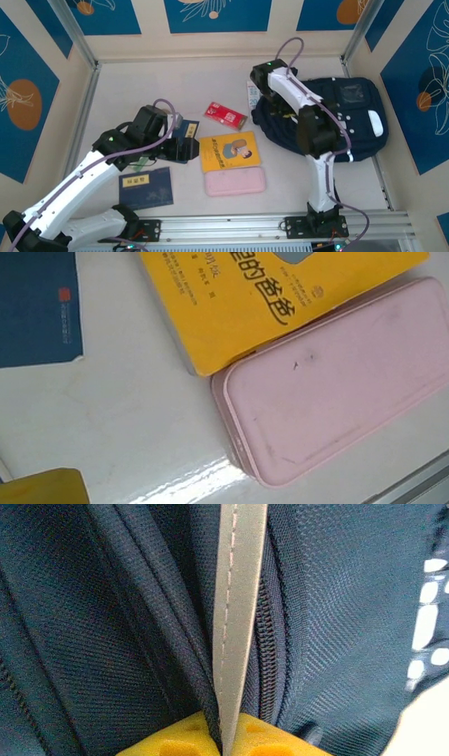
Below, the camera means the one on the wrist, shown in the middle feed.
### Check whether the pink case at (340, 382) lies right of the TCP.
Yes.

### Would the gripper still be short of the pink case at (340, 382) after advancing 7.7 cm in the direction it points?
Yes.

